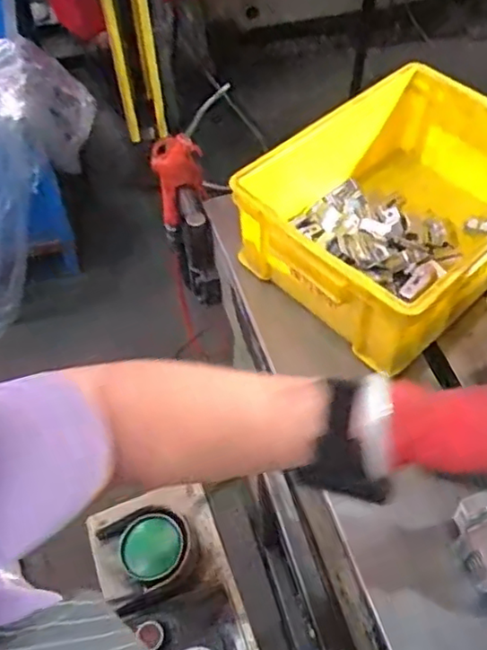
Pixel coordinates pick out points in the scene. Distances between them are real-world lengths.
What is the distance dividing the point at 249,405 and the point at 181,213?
50.1cm

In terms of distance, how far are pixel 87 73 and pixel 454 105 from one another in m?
2.269

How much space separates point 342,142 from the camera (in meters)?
0.775

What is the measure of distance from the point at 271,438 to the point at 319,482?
76 mm

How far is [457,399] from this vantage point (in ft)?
1.227

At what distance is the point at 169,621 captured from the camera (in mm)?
648

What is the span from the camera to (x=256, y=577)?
135.4cm

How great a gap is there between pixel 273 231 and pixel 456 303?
0.764 feet

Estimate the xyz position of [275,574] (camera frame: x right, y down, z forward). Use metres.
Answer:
(0.071, 0.546, 1.337)

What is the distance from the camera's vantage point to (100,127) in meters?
2.051

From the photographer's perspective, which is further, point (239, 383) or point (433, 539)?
point (433, 539)

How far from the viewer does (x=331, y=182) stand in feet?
2.640

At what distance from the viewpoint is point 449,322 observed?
702 mm

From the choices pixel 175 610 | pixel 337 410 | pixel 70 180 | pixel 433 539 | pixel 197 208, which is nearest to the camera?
pixel 337 410

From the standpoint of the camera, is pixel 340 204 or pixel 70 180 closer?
pixel 340 204

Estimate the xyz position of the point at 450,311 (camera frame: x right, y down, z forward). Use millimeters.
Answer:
(238, -15, 699)

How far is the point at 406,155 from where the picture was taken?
878 millimetres

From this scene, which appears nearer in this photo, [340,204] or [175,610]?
[175,610]

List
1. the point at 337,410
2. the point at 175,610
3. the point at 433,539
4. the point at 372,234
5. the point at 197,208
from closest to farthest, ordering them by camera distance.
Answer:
the point at 337,410, the point at 433,539, the point at 175,610, the point at 372,234, the point at 197,208

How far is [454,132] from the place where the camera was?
820mm

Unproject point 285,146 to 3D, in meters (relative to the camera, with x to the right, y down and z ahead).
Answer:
(0.049, -0.205, 0.717)

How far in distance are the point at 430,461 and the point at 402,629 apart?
266 mm

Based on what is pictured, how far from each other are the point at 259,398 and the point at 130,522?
1.264 feet
